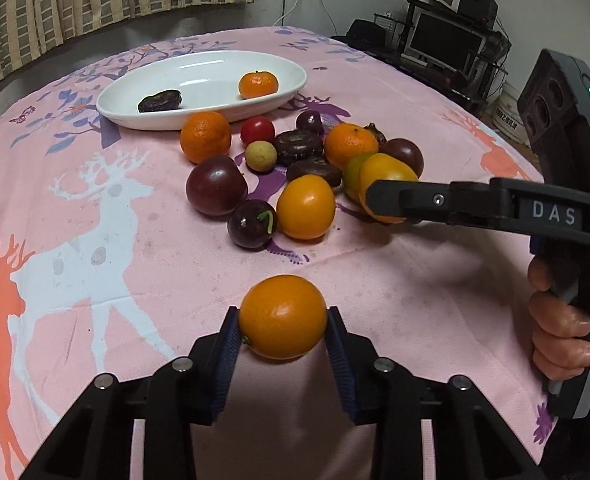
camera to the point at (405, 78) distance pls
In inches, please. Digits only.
17.2

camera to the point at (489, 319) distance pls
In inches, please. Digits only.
5.5

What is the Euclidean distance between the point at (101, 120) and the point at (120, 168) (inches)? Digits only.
5.1

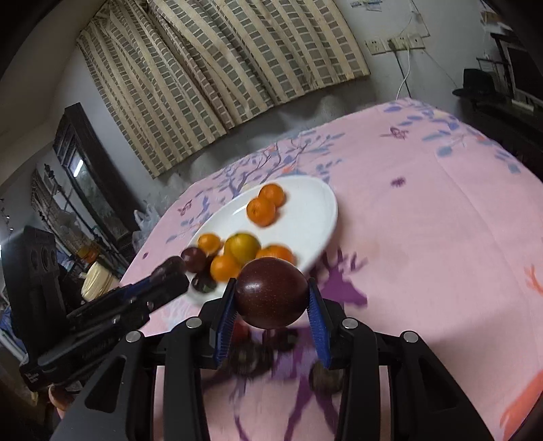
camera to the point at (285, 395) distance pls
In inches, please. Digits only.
5.4

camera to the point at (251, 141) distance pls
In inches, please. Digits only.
42.8

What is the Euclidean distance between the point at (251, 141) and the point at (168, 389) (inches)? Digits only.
46.6

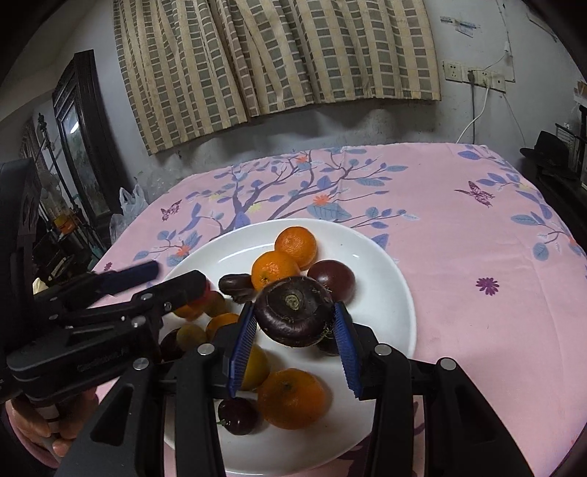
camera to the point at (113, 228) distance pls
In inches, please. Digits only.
36.1

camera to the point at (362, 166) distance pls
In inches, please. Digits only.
15.8

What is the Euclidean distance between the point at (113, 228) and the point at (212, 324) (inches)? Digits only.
46.7

